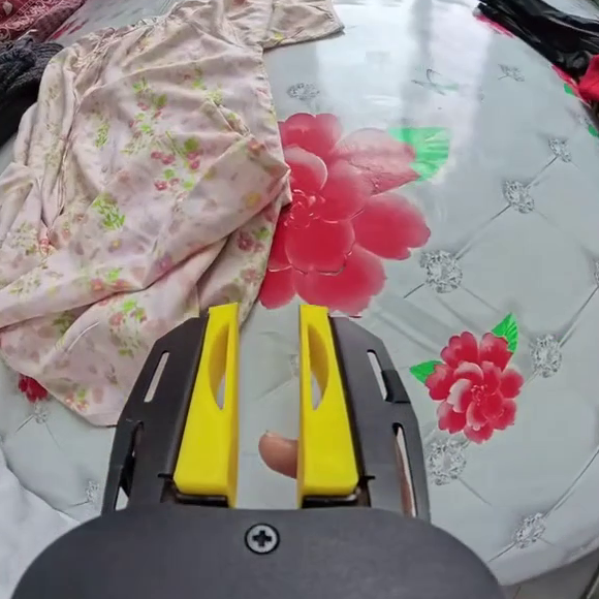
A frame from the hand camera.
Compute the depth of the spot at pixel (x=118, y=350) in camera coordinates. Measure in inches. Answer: approx. 7.4 inches
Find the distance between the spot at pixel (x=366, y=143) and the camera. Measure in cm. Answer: approx. 22.6 centimeters
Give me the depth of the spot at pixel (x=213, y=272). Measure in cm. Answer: approx. 20.3 centimeters
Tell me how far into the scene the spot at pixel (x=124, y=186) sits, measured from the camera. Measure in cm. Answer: approx. 23.2 centimeters
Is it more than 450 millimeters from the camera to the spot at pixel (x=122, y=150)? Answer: no
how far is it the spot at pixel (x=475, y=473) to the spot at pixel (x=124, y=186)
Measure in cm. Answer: approx. 37.1 centimeters
